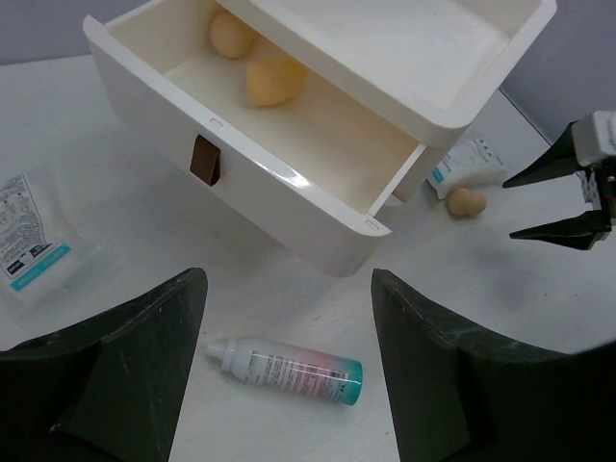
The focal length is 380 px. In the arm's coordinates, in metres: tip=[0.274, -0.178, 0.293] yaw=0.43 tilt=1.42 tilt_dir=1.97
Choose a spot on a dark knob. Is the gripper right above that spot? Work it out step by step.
Dark knob: at (204, 159)
Spot straight below the gripper: (237, 385)
Offset right in the image ≈ -0.048 m
Offset up in the image ≈ 0.119 m
Image right, in the arm's axes = (cos(yaw), sin(yaw)) = (cos(0.43), sin(0.43)) = (0.909, 0.417)
Image up, in the arm's axes = (-sin(yaw), cos(yaw)) = (-0.417, 0.909)
Move = offset right × image right + offset up × image up = -0.048 × (0.909, 0.417) + 0.119 × (-0.417, 0.909) = (-0.093, 0.088) m
Target = tip + move = (0.274, -0.178) + (-0.093, 0.088) = (0.181, -0.090) m
Distance to move = √((-0.093)² + 0.088²) = 0.128 m
Lined up (within 0.02 m)? 0.128 ≥ 0.02, so no
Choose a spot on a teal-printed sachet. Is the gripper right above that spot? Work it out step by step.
Teal-printed sachet: at (29, 242)
Spot straight below the gripper: (237, 385)
Offset right in the image ≈ -0.215 m
Offset up in the image ≈ 0.114 m
Image right, in the arm's axes = (cos(yaw), sin(yaw)) = (cos(0.43), sin(0.43)) = (0.909, 0.417)
Image up, in the arm's axes = (-sin(yaw), cos(yaw)) = (-0.417, 0.909)
Move = offset right × image right + offset up × image up = -0.215 × (0.909, 0.417) + 0.114 × (-0.417, 0.909) = (-0.243, 0.014) m
Target = tip + move = (0.274, -0.178) + (-0.243, 0.014) = (0.031, -0.164) m
Distance to move = √((-0.243)² + 0.014²) = 0.243 m
Lined up (within 0.02 m)? 0.243 ≥ 0.02, so no
